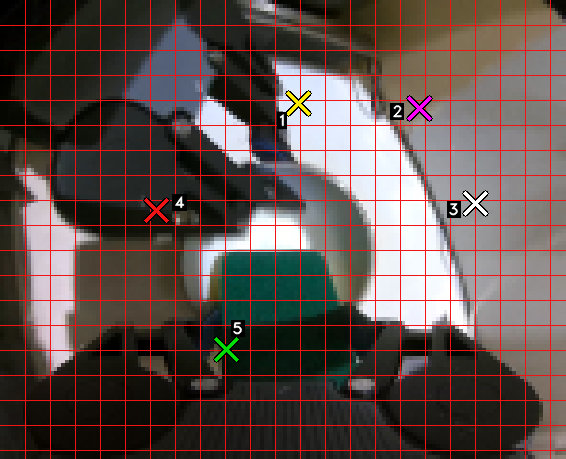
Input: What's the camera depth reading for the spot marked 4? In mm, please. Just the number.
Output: 71
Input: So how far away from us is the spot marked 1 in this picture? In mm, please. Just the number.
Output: 313
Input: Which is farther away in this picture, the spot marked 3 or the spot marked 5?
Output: spot marked 3
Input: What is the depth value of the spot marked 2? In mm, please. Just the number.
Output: 332
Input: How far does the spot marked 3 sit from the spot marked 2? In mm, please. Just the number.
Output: 169
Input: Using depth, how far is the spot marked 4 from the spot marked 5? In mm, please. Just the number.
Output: 63
